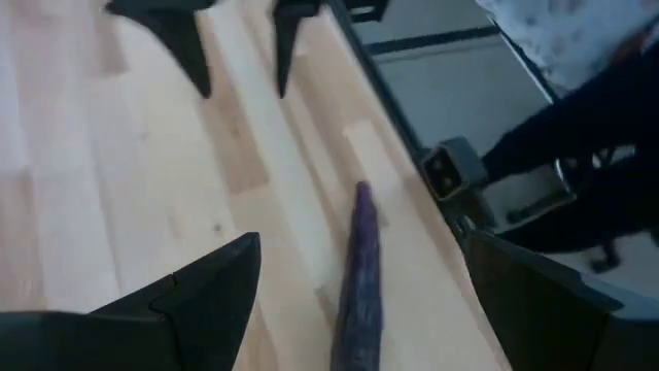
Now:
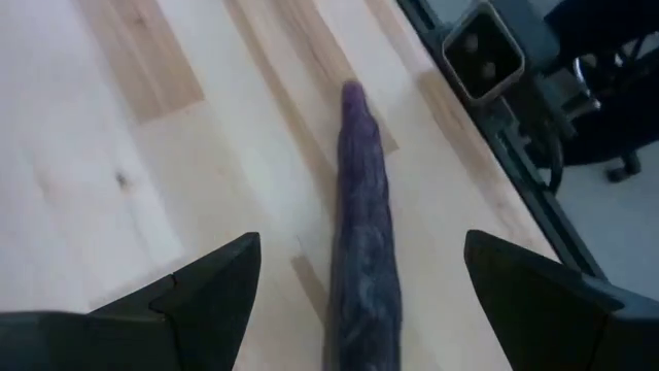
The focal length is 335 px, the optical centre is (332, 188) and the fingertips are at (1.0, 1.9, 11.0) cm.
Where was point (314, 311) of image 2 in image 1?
[327, 326]
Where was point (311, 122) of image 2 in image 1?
[335, 203]
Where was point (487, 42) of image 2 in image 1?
[446, 166]
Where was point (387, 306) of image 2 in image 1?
[373, 320]
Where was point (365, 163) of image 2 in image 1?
[366, 232]
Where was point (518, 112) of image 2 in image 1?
[466, 210]
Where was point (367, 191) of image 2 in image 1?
[366, 250]
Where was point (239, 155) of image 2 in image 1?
[288, 219]
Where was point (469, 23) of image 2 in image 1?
[436, 154]
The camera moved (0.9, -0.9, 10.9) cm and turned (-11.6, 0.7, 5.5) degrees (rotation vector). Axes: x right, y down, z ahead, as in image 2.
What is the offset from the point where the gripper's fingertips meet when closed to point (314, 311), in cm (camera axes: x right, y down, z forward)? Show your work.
Match in image 1: (327, 326)
Lens distortion: small
With the camera's turn undone = (327, 326) rotated by (11.6, -0.7, -5.5) degrees = (333, 252)
Parallax in y = 252 - 311 = -59 px
Pixels from centre = 252 - 188 = 64 px
Depth = (focal length * move down - pixels from centre * move ahead) / parallax = (335 * (-0.9) - 64 * 10.9) / (-59) = (-301.5 - 697.6) / (-59) = -999.1 / (-59) = 16.9 cm
Right of the camera = (x - centre x) * depth / focal length = (314 - 332) * 16.9 / 335 = -0.9 cm
Down from the camera = (y - centre y) * depth / focal length = (311 - 188) * 16.9 / 335 = 6.2 cm
From the fingertips = (right, down, depth) - fingertips = (-0.9, 6.2, 16.9) - (1.0, 1.9, 11.0) = (-1.9, 4.3, 5.9) cm
Would closing now pinch that exact spot? no
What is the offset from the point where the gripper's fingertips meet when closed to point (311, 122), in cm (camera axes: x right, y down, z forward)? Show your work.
Match in image 1: (335, 203)
Lens distortion: small
With the camera's turn undone = (335, 203) rotated by (11.6, -0.7, -5.5) degrees = (329, 135)
Parallax in x = 329 - 311 = 18 px
Pixels from centre = 329 - 332 = -3 px
Depth = (focal length * move right - pixels from centre * move ahead) / parallax = (335 * 0.9 - (-3) * 10.9) / 18 = (301.5 - (-32.7)) / 18 = 334.2 / 18 = 18.6 cm
Right of the camera = (x - centre x) * depth / focal length = (311 - 332) * 18.6 / 335 = -1.2 cm
Down from the camera = (y - centre y) * depth / focal length = (122 - 188) * 18.6 / 335 = -3.7 cm
From the fingertips = (right, down, depth) - fingertips = (-1.2, -3.7, 18.6) - (1.0, 1.9, 11.0) = (-2.2, -5.6, 7.6) cm
Would closing now pinch that exact spot? no
